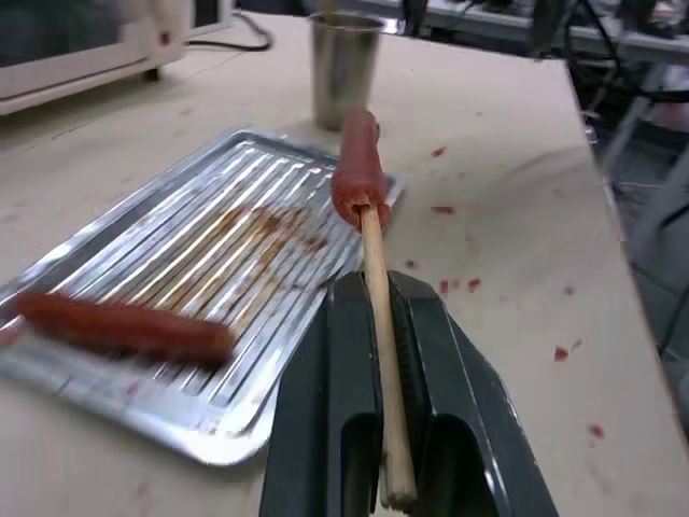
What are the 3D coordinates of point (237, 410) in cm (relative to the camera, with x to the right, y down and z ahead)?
(-3.9, 5.7, 15.9)

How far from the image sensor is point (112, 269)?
209 mm

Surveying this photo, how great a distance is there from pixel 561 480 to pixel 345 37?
31.7 cm

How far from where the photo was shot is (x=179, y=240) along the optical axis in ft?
0.760

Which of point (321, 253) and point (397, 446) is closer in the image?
point (397, 446)

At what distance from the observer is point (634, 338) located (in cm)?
21.1

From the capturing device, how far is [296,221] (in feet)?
0.845

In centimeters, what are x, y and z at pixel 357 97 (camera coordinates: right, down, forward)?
(1.4, -13.9, 36.0)

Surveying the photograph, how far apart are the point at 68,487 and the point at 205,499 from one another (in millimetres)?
44

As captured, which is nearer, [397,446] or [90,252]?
[397,446]

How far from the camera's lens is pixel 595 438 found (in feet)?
0.542

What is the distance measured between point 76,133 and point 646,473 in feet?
1.348

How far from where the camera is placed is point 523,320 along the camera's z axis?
8.40 inches

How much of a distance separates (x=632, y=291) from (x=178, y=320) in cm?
24.3

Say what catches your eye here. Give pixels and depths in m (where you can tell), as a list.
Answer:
- wooden skewer [380,323]
- steel cup [345,65]: 0.341 m

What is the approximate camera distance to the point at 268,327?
19.3cm

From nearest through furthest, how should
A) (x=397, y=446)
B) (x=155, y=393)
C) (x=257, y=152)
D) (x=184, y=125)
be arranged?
(x=397, y=446)
(x=155, y=393)
(x=257, y=152)
(x=184, y=125)

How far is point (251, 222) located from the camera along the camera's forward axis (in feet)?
0.826
